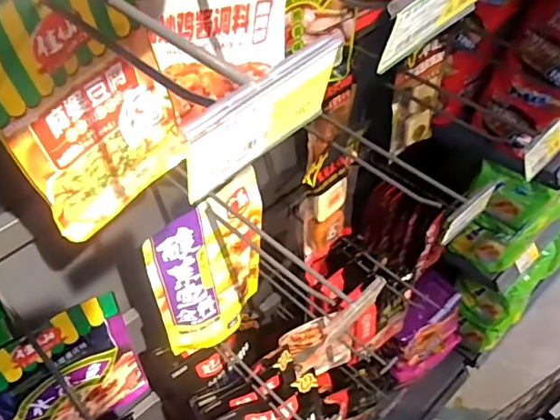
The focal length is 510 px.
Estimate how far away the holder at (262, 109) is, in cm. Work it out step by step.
Edge pixels: (338, 35), (190, 202)
Actual size ≈ 9.4 cm
Size in pixels = sqrt((338 - 190)^2 + (202 - 35)^2) = 223 px
Distance from the camera = focal length * actual size / size in pixels = 510 * 9.4 / 223 = 21.5 cm
